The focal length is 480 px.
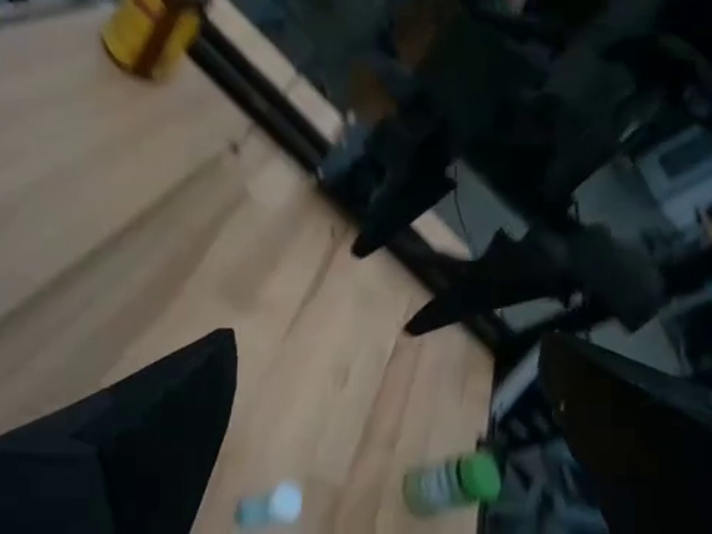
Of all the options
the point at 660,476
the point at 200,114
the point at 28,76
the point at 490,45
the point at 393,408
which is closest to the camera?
the point at 660,476

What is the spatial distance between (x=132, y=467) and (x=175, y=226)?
1.514ft

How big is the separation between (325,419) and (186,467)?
0.445m

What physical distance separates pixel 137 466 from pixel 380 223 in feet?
0.701

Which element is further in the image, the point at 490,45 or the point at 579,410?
the point at 490,45

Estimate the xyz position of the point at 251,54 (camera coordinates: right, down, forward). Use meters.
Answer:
(-0.156, -0.318, 0.717)

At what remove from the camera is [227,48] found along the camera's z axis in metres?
0.667

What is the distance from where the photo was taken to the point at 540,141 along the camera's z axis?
19.4 cm

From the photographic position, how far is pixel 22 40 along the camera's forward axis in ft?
1.378

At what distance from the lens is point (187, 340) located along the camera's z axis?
0.442 m

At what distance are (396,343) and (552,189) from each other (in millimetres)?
453

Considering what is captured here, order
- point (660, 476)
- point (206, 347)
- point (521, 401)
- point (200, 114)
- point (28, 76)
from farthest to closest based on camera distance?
point (521, 401) → point (200, 114) → point (28, 76) → point (206, 347) → point (660, 476)

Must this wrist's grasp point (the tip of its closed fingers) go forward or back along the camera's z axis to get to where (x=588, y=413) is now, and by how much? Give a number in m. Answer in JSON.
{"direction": "back", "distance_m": 0.020}

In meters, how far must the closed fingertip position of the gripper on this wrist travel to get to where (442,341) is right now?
0.627

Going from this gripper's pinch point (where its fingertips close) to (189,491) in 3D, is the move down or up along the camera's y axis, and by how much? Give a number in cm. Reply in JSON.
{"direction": "down", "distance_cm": 1.8}

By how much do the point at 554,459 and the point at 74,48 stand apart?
1.563 metres

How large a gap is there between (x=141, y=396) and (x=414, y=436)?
553 millimetres

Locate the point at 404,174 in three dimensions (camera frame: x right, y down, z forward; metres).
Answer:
(0.025, -0.049, 0.255)

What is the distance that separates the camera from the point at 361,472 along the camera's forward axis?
1.650ft

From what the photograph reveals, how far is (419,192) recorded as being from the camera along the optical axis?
0.881 ft

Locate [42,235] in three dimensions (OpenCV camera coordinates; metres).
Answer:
(-0.235, -0.024, 0.355)

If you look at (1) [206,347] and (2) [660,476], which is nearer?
(2) [660,476]

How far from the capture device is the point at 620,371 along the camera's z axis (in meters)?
0.082

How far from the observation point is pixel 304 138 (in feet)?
2.293

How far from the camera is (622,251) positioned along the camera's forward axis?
0.584 feet

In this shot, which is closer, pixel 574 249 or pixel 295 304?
pixel 574 249

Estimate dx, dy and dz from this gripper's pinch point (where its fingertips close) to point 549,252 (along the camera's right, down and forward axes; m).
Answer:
(0.068, -0.026, 0.084)
